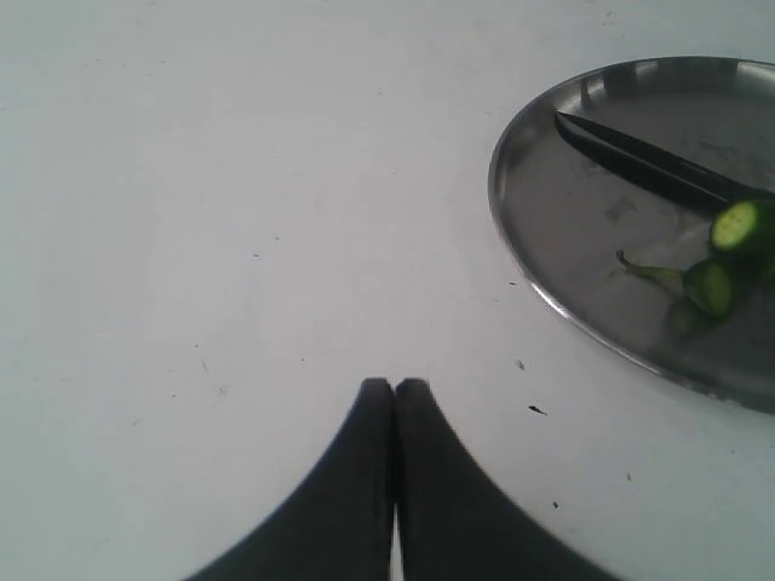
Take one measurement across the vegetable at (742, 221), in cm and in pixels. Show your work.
Actual size ≈ 2.6 cm
Opposite edges: (742, 201), (742, 252)
Size in pixels = 252 − 201 = 51 px
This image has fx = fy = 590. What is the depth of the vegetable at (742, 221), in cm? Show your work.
Depth = focal length × actual size ÷ size in pixels = 590 × 2.6 ÷ 51 = 30.1 cm
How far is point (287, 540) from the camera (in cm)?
6.6
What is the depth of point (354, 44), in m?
0.470
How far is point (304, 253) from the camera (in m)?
0.314
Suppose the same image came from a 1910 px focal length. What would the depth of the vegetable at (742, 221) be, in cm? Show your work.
Depth = focal length × actual size ÷ size in pixels = 1910 × 2.6 ÷ 51 = 97.4 cm
